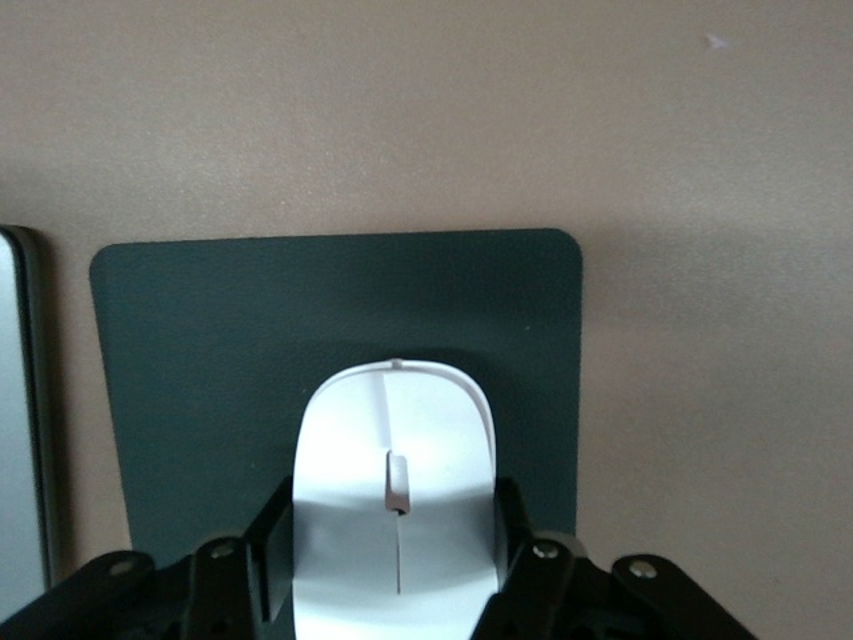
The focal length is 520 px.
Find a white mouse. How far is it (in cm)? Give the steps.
Location: (395, 447)
Endpoints: (293, 499), (492, 499)
Size in the image = 492 - 293 = 199 px
True size ≈ 5.5 cm
Depth = focal length · true size / size in the image = 520 · 5.5 / 199 = 14.4 cm
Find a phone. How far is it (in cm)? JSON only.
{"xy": [28, 523], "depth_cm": 17.5}
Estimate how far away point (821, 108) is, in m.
0.163
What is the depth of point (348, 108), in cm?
16.2
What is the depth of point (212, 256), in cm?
16.9
